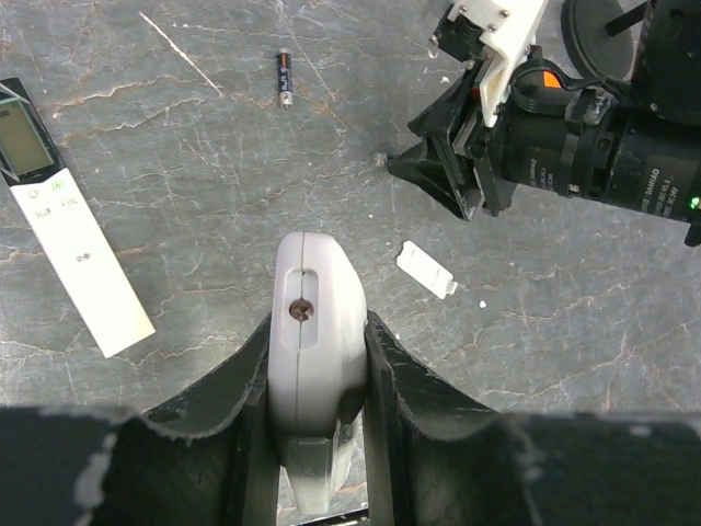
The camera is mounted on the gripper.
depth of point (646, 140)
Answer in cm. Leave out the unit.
23.0
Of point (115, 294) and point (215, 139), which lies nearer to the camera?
point (115, 294)
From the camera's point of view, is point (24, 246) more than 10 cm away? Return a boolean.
True
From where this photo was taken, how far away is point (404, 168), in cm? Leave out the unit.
34.6
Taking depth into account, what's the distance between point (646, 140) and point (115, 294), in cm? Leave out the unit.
27.9
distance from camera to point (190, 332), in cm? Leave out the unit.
29.0
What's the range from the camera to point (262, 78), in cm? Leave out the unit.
33.1
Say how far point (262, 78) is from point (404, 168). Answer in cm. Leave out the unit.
12.0
